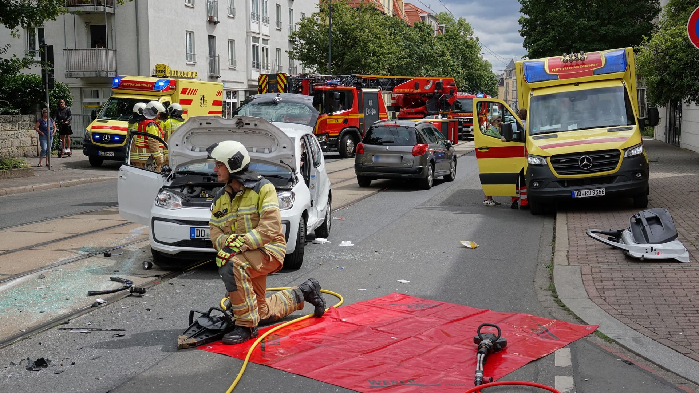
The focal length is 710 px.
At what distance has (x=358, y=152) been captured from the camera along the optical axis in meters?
17.2

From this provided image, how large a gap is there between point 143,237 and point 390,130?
26.8ft

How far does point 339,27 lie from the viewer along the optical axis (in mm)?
47750

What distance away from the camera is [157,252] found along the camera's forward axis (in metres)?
8.27

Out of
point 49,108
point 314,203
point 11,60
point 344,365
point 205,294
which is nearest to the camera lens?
point 344,365

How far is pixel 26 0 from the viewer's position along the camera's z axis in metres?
19.8

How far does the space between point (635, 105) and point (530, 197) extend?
2.73 meters

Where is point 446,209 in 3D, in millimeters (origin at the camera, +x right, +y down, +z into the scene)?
(1910, 254, 13914)

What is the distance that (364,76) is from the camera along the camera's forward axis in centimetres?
3441

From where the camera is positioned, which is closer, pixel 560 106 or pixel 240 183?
pixel 240 183

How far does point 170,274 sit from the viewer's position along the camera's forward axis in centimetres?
813

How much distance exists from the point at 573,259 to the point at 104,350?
18.4 feet

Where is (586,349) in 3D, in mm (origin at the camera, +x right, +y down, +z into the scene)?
(1843, 1187, 5492)

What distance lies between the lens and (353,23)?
47562mm

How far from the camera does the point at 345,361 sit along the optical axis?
518 centimetres

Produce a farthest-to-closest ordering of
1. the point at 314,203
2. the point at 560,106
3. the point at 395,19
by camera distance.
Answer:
the point at 395,19, the point at 560,106, the point at 314,203

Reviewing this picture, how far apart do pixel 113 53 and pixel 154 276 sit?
102 feet

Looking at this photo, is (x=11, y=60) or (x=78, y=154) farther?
(x=78, y=154)

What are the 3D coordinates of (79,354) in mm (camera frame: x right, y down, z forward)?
(-2019, 1187, 5293)

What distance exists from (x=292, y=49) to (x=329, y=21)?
10.1m

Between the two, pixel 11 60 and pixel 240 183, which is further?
pixel 11 60

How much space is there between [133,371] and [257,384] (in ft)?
3.03

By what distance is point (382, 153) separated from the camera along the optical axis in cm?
1692
